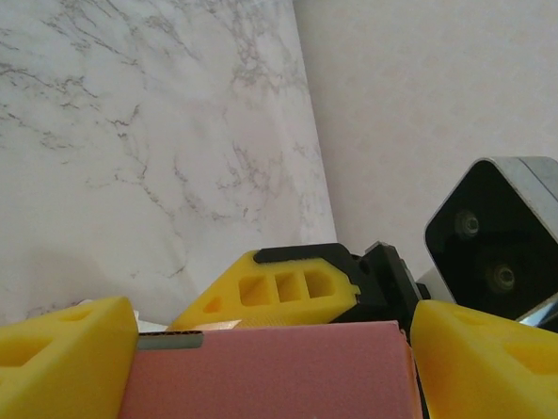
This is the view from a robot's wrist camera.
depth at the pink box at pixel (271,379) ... 7.7 centimetres
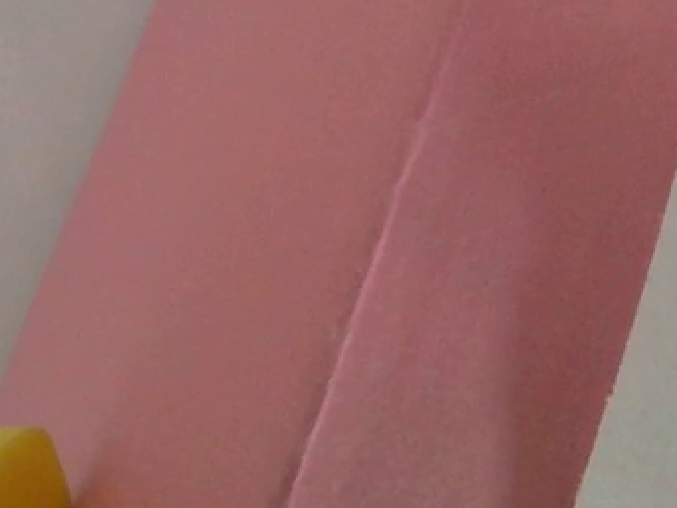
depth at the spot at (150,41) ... 17.4 centimetres
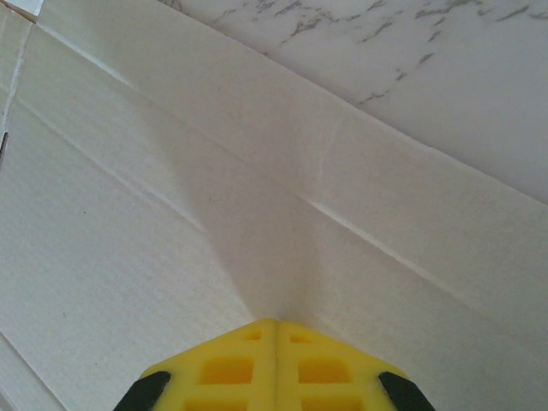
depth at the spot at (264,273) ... 9.6 centimetres
